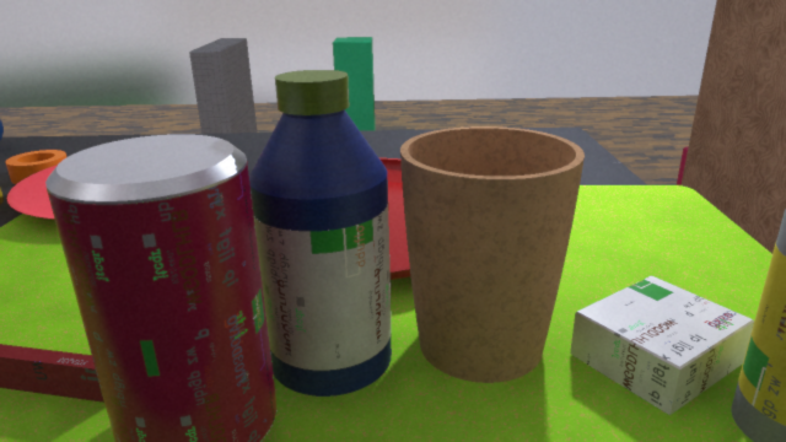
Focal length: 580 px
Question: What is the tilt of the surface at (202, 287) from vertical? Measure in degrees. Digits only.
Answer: 0

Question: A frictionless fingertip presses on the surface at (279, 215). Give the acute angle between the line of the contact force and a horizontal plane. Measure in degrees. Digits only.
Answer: 0

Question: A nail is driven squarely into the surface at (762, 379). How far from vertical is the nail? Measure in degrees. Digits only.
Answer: 90

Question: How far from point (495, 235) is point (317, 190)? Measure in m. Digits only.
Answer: 0.07

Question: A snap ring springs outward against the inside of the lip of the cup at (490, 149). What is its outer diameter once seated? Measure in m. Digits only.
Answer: 0.07

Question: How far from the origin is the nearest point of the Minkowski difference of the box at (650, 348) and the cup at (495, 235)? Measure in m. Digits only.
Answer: 0.01

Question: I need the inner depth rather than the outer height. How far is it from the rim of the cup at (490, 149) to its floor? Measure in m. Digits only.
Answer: 0.10

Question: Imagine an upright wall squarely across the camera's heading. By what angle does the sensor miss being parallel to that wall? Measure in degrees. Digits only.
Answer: 24

